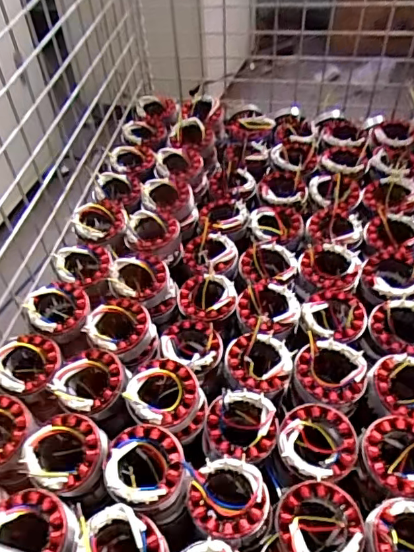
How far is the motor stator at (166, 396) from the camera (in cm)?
58.3
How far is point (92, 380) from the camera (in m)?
0.581
